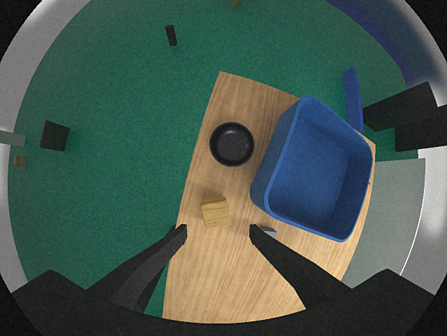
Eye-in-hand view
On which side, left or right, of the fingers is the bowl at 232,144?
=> Right.
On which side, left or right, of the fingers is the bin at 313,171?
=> Right.
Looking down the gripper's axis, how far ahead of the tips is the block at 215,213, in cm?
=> Looks like 11.4 centimetres.
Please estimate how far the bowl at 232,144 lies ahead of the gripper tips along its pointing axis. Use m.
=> Estimated 0.159 metres.
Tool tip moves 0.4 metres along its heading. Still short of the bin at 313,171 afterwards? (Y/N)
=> N
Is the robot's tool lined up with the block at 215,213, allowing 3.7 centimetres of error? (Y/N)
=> Y
